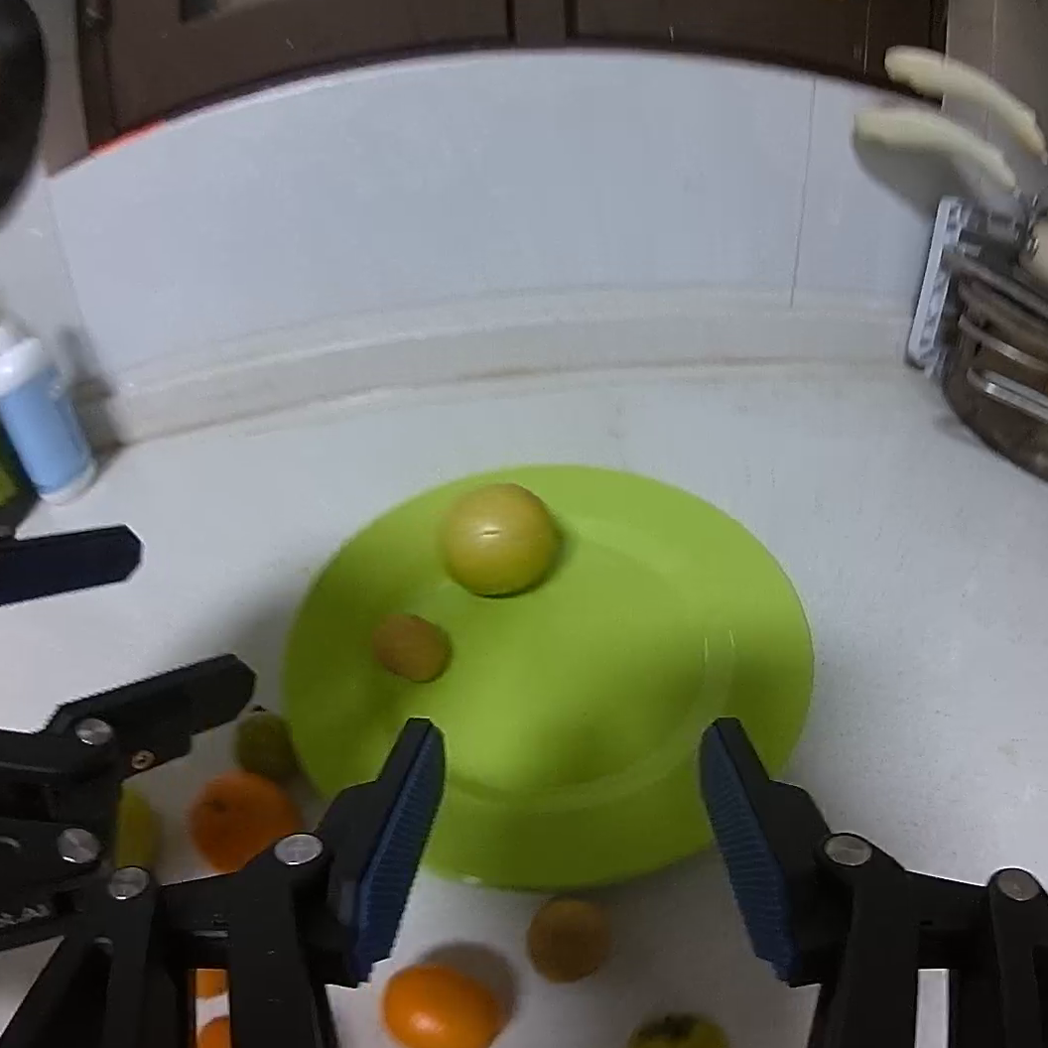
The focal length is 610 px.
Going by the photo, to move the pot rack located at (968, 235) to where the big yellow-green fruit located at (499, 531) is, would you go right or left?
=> left
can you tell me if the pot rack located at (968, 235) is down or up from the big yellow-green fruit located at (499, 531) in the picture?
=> up
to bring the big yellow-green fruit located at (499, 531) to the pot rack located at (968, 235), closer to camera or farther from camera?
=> farther
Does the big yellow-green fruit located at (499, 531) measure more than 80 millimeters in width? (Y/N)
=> N
